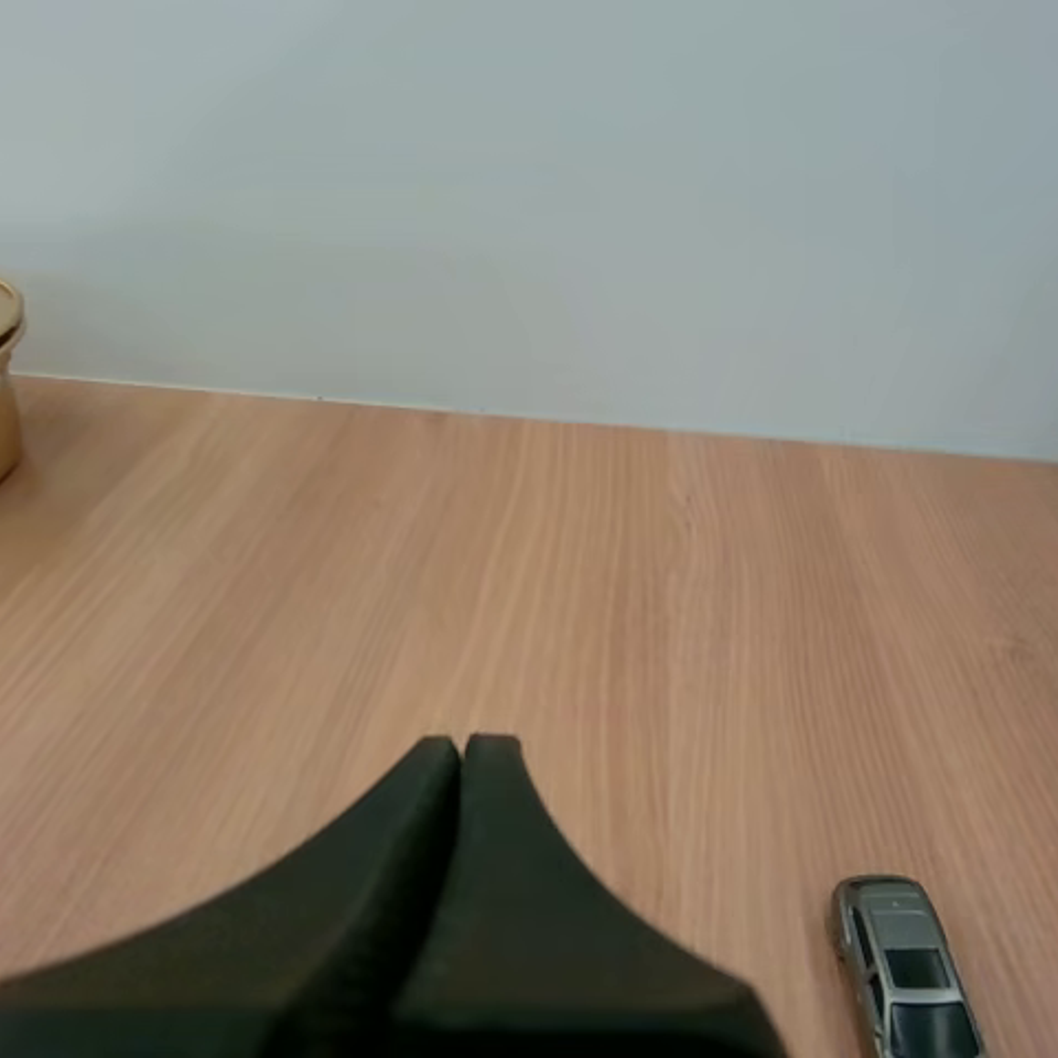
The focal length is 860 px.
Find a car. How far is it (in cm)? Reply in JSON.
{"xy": [889, 935], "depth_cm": 21.7}
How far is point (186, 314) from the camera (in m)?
0.476
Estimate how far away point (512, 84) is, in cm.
39.3
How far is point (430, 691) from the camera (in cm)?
30.9
